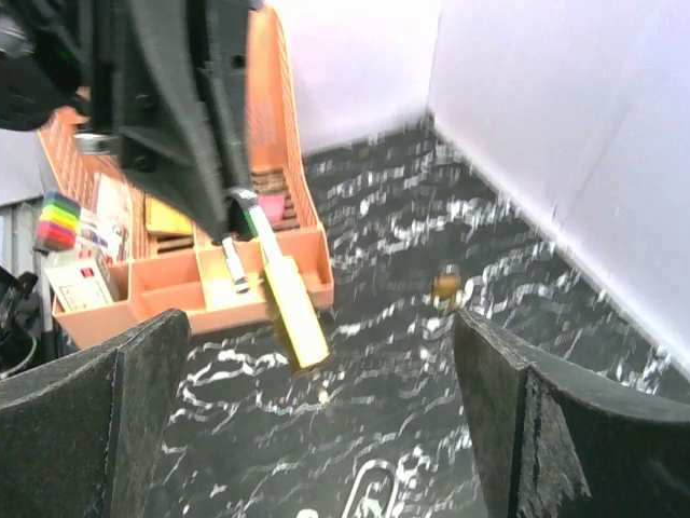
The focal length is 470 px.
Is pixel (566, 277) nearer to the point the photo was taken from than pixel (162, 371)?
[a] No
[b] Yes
[a]
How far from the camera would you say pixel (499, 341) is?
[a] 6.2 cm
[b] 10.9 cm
[b]
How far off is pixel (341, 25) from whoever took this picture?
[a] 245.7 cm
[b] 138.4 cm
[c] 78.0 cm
[c]
